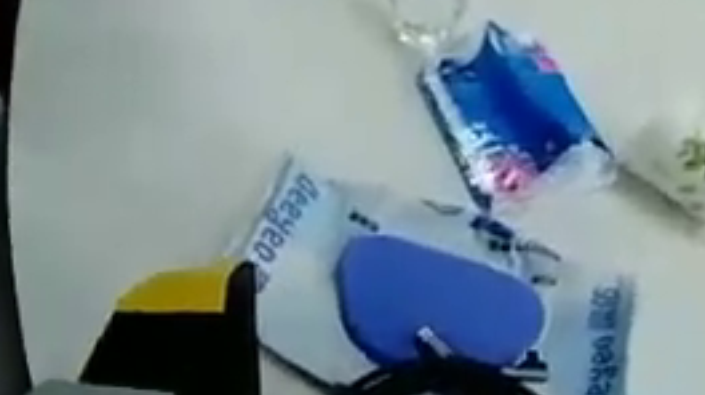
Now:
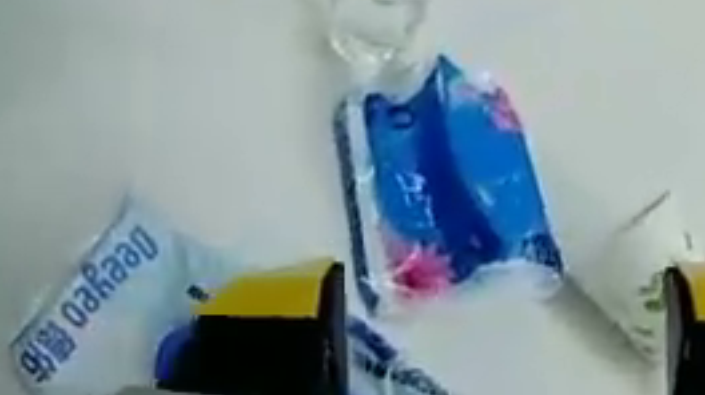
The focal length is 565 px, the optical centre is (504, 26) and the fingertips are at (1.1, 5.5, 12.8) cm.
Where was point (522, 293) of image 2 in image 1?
[590, 181]
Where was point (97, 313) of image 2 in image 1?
[282, 247]
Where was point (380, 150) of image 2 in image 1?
[461, 100]
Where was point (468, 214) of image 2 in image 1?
[541, 130]
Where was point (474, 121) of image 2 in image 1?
[526, 66]
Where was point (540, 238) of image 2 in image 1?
[593, 142]
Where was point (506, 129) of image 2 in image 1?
[547, 72]
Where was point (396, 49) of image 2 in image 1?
[448, 28]
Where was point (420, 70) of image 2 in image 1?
[475, 36]
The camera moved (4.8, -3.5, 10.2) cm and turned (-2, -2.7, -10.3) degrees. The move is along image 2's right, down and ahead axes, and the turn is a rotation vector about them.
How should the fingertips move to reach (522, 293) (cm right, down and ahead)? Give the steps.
Match in image 1: (590, 181)
Lens distortion: too large to triangulate
Depth by eye ≈ 27.6 cm
Right of the camera ≈ 1.0 cm
Down from the camera ≈ 14.2 cm
From the fingertips = (right, down, depth) − fingertips = (1.0, 14.2, 27.6) − (1.1, 5.5, 12.8) = (-0.1, 8.7, 14.8) cm
Would closing now pinch that exact spot? no
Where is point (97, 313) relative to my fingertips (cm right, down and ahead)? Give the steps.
Match in image 1: (282, 247)
Lens distortion: too large to triangulate
Depth by eye ≈ 16.5 cm
Right of the camera ≈ -16.8 cm
Down from the camera ≈ 11.9 cm
From the fingertips = (right, down, depth) − fingertips = (-16.8, 11.9, 16.5) − (1.1, 5.5, 12.8) = (-17.9, 6.4, 3.7) cm
Would closing now pinch that exact spot? no
